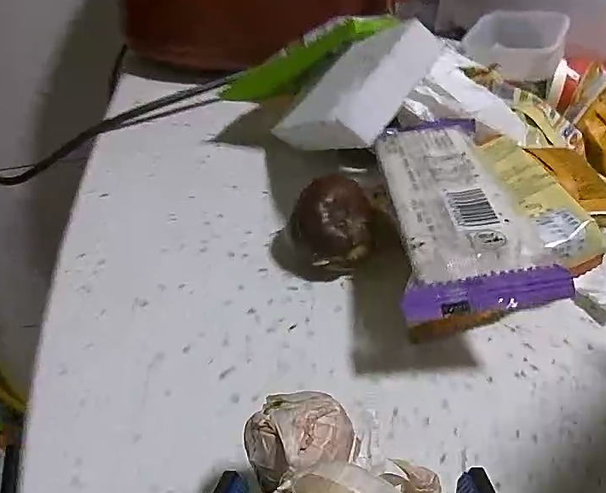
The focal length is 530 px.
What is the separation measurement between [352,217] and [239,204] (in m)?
0.068

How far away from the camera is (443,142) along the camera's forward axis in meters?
0.229

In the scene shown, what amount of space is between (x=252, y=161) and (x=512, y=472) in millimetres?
202

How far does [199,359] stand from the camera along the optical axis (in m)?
0.182

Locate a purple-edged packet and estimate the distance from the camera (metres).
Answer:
(472, 230), 0.177 metres

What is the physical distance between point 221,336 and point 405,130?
0.129 metres

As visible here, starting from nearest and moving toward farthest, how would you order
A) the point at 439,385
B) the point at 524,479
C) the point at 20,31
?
the point at 524,479 → the point at 439,385 → the point at 20,31

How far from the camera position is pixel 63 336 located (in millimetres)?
185

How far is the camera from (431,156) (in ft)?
0.721

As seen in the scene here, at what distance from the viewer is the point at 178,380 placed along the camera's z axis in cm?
17.4

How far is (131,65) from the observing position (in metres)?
0.386

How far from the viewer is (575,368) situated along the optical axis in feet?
0.626

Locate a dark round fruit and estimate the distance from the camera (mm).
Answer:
(331, 217), 206 mm

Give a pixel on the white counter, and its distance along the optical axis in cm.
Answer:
[182,333], 19.0 cm

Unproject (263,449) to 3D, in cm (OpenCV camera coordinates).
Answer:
(-1.0, 4.9, 12.0)

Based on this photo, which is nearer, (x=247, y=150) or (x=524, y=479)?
(x=524, y=479)

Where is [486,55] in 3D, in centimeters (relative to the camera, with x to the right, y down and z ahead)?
(12.7, -14.4, 34.8)

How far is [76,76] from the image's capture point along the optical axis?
21.35 inches

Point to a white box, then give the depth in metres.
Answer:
[361,85], 0.202 metres

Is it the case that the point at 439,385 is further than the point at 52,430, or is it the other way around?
the point at 439,385
